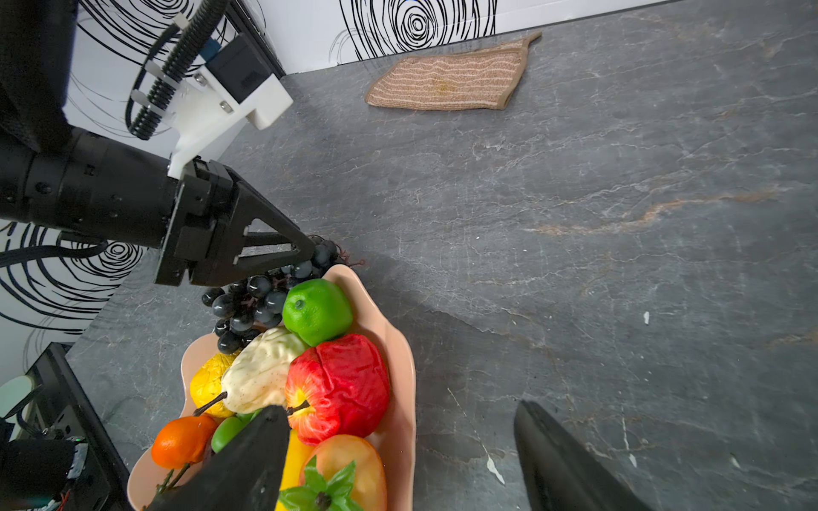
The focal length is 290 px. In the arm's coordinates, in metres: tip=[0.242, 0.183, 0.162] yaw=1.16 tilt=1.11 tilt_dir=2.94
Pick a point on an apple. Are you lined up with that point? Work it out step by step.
Apple: at (336, 391)
Where the gripper would land, going straight down: (477, 441)
Error right in the picture ≈ -0.074 m
Error up in the picture ≈ 0.025 m
Picture right, in the arm's axes = (cos(yaw), sin(yaw)) = (cos(1.16), sin(1.16)) = (0.399, 0.917)
Picture up, in the arm's axes = (-sin(yaw), cos(yaw)) = (-0.917, 0.399)
Move = error right × picture right + error up × picture up = -0.074 × (0.399, 0.917) + 0.025 × (-0.917, 0.399) = (-0.052, -0.058) m
New position = tip + move = (0.242, 0.183) + (-0.052, -0.058) = (0.190, 0.125) m
Length of the move = √((-0.052)² + (-0.058)²) = 0.078 m
Lined up (within 0.02 m)? 0.078 ≥ 0.02, so no
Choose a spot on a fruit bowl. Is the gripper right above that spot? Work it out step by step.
Fruit bowl: at (393, 437)
Where the gripper would land, going straight down: (477, 441)
Error right in the picture ≈ -0.049 m
Error up in the picture ≈ 0.002 m
Picture right, in the arm's axes = (cos(yaw), sin(yaw)) = (cos(1.16), sin(1.16)) = (0.399, 0.917)
Picture up, in the arm's axes = (-sin(yaw), cos(yaw)) = (-0.917, 0.399)
Move = error right × picture right + error up × picture up = -0.049 × (0.399, 0.917) + 0.002 × (-0.917, 0.399) = (-0.021, -0.044) m
New position = tip + move = (0.242, 0.183) + (-0.021, -0.044) = (0.221, 0.139) m
Length of the move = √((-0.021)² + (-0.044)²) = 0.049 m
Lined up (within 0.02 m)? 0.049 ≥ 0.02, so no
